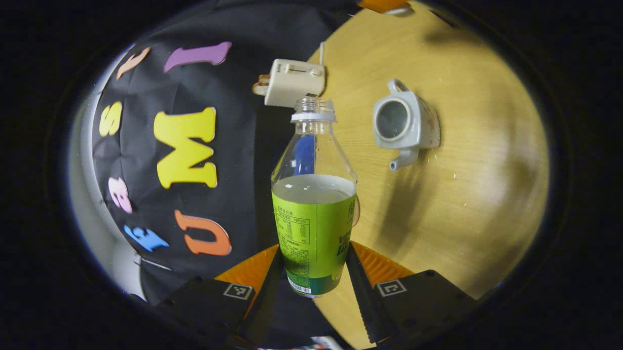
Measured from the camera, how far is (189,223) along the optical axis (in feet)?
1.793

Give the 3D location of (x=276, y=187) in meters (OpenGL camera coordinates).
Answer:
(-0.022, -0.009, -0.100)

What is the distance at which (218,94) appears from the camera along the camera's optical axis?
0.454m

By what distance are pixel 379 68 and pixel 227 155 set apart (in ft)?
1.812

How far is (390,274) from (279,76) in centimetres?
45.0

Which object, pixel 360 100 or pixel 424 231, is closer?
pixel 424 231

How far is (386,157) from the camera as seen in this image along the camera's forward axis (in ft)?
0.715

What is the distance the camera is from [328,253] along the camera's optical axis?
0.100m

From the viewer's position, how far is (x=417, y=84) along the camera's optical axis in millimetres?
146

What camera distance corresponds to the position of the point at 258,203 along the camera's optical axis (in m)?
0.621

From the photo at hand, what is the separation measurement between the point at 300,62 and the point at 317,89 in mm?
106

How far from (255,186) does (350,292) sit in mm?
516

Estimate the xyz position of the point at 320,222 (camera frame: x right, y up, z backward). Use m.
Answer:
(0.005, -0.032, -0.092)

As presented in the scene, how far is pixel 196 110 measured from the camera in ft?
1.448

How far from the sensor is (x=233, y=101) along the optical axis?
0.482m

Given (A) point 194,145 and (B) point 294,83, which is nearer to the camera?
(B) point 294,83

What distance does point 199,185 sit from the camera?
0.529 metres

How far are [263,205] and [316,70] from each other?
0.578 metres

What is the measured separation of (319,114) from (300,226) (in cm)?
8.1

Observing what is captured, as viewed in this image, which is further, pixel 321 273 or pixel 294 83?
pixel 294 83

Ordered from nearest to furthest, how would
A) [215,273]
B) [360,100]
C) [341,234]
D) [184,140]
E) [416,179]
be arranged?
[341,234], [416,179], [360,100], [184,140], [215,273]

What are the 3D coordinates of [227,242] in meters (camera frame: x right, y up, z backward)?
(-0.391, -0.352, -0.617)

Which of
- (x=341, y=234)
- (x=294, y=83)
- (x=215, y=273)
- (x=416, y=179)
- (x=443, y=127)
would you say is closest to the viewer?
(x=341, y=234)
